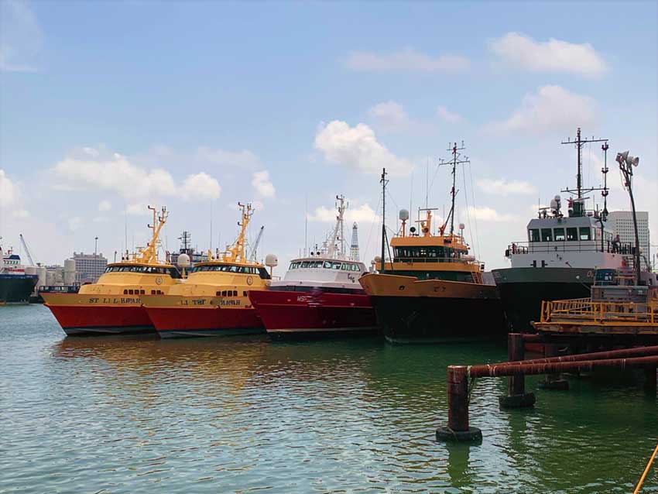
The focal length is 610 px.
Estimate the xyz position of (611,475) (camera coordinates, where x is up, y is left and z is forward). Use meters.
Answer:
(-5.12, -6.34, 13.73)

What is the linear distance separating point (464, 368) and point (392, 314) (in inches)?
812

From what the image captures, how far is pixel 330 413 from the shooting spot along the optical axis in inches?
779

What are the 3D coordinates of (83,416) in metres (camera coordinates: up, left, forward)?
(-5.44, 7.88, 19.59)

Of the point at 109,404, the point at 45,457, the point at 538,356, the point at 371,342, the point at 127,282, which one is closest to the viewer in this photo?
the point at 45,457

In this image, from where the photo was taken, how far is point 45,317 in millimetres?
78188

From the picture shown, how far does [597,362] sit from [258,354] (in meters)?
21.5

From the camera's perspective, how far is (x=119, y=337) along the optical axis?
45656mm

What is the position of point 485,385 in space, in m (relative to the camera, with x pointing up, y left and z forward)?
(-5.47, -6.18, 24.09)

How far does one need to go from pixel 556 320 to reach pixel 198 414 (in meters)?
13.3

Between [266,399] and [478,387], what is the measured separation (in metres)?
8.20

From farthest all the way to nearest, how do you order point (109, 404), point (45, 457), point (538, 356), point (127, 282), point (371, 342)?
point (127, 282) → point (371, 342) → point (538, 356) → point (109, 404) → point (45, 457)

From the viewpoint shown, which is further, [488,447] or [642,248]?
[642,248]

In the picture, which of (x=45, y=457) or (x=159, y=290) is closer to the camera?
(x=45, y=457)

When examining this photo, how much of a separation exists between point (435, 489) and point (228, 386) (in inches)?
512

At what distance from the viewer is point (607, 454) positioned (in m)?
15.1

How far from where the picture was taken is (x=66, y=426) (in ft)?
60.3

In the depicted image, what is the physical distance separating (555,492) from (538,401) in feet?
27.2

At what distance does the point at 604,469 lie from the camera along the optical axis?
14039 mm

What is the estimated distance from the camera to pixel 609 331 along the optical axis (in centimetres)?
2033

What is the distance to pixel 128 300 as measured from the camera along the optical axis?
1869 inches

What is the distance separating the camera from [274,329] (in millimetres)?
40656

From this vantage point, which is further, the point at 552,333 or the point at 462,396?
the point at 552,333
